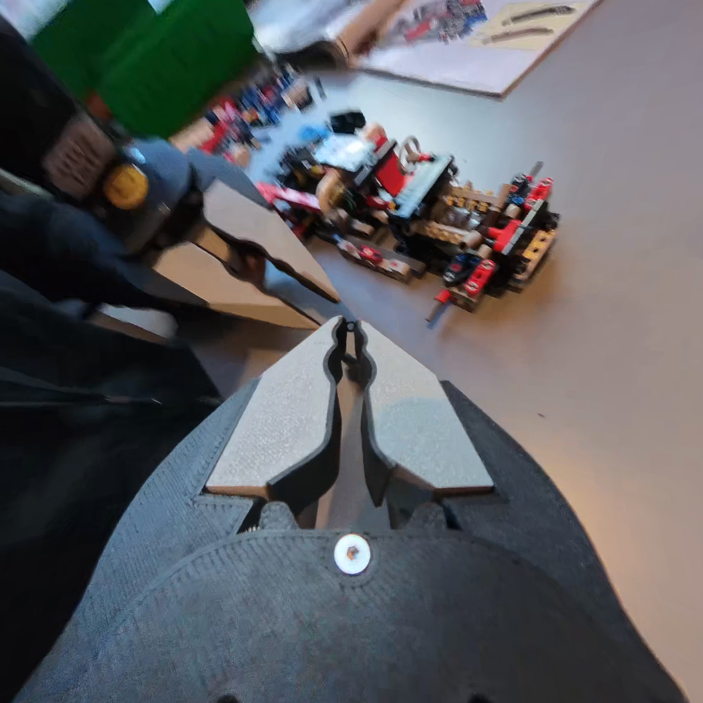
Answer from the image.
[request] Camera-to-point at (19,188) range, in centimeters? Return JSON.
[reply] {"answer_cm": 123.1}
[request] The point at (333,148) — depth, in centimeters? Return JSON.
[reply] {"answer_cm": 21.3}
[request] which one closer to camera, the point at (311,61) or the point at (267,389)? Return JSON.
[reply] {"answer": "point at (267,389)"}
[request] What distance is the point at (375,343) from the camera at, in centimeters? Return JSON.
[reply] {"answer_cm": 11.5}
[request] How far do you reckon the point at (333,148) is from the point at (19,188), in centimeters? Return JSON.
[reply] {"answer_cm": 179.0}
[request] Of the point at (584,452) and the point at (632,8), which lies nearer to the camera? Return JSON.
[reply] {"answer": "point at (584,452)"}
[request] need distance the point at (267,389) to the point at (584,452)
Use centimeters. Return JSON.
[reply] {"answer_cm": 15.9}
